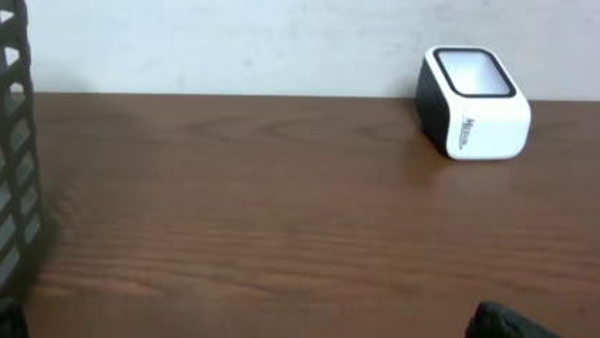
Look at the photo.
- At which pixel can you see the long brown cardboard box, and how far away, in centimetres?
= Not in this picture
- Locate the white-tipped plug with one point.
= White-tipped plug not found
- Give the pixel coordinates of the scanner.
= (474, 105)
